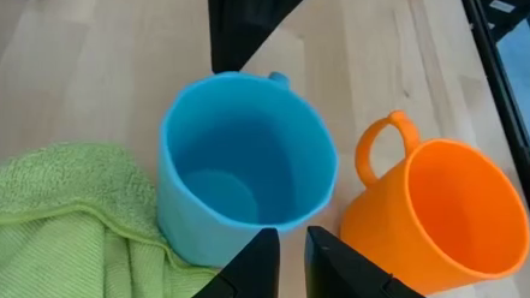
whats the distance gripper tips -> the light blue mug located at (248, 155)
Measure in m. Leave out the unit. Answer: 0.148
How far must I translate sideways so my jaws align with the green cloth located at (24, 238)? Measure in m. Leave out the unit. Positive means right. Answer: -0.136
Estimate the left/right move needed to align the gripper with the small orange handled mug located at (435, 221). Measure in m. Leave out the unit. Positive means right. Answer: +0.119
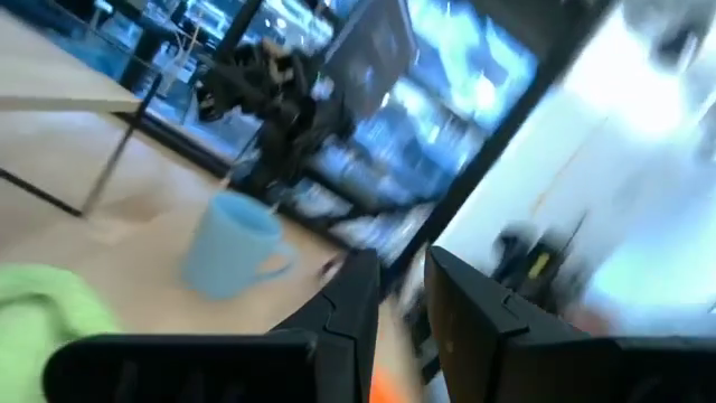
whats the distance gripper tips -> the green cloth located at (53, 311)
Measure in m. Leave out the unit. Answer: 0.265
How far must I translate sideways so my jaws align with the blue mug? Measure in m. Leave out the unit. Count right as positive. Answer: -0.140
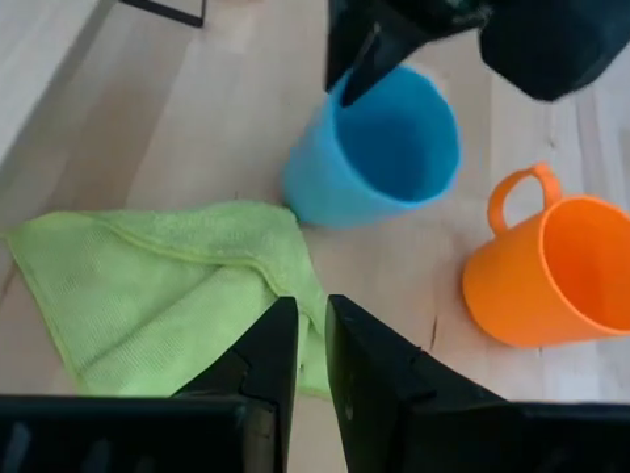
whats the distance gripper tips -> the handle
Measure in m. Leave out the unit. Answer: 0.245
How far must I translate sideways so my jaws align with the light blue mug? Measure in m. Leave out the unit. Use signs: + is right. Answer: +0.058
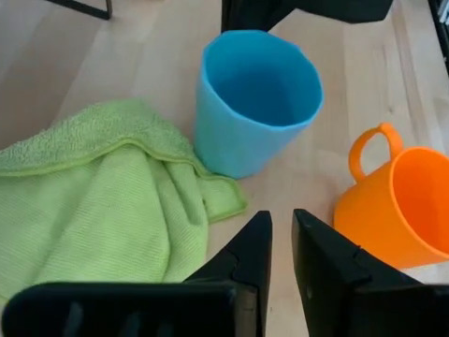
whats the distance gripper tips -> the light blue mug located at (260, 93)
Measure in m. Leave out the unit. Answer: 0.168
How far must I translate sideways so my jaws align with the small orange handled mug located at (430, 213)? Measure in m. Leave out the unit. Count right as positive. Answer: +0.144
